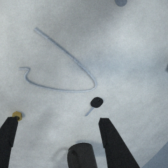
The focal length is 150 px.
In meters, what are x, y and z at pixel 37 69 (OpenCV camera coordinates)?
(-0.077, -0.024, 0.236)

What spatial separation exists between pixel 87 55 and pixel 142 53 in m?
0.107

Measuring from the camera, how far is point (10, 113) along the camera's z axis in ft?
0.905

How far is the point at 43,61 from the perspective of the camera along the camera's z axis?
0.757 ft

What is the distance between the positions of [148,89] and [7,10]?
1.031 ft

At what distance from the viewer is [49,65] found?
0.775 feet

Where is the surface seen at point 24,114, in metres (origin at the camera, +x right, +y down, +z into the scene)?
(-0.123, 0.066, 0.285)

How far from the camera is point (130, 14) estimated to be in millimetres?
215

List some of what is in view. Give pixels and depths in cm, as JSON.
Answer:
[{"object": "mug", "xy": [81, 156], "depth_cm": 33.9}, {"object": "key", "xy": [95, 104], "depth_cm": 29.9}, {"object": "nut", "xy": [18, 114], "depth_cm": 27.2}]

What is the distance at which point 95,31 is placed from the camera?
221 mm

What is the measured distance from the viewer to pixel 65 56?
0.234 meters

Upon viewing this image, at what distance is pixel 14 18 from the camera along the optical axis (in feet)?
0.600

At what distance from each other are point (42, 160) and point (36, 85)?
0.922ft

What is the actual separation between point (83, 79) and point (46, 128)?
14.8 cm

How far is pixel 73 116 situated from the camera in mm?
313
